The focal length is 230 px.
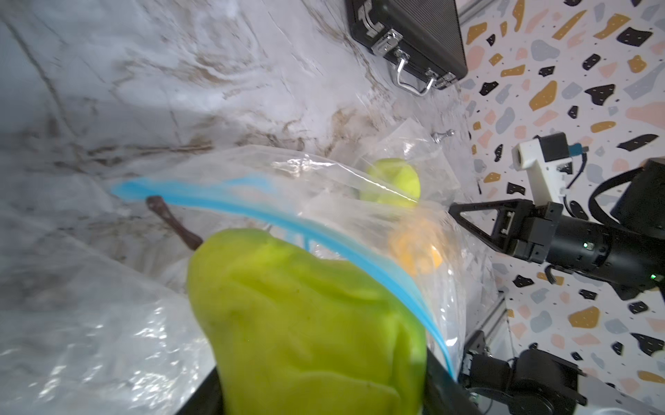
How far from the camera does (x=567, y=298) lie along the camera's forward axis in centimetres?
55.8

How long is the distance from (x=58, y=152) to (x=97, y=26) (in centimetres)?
8.8

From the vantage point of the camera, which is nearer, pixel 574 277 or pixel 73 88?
pixel 73 88

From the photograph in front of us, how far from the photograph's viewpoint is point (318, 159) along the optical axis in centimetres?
27.4

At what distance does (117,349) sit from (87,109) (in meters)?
0.146

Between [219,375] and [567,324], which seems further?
[567,324]

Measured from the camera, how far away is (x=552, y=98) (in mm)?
549

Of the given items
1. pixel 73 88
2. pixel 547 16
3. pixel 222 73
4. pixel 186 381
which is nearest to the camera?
pixel 186 381

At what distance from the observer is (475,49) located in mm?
646

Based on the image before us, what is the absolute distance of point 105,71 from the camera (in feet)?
0.524

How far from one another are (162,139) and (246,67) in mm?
107

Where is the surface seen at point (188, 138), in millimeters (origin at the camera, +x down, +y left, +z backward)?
(-58, 113, -188)

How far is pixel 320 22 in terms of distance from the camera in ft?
1.007

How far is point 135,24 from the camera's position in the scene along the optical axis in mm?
175

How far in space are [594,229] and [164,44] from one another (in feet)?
1.512

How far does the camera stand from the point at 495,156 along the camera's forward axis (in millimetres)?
639

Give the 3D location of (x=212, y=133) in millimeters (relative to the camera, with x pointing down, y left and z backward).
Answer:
(-66, 99, -201)
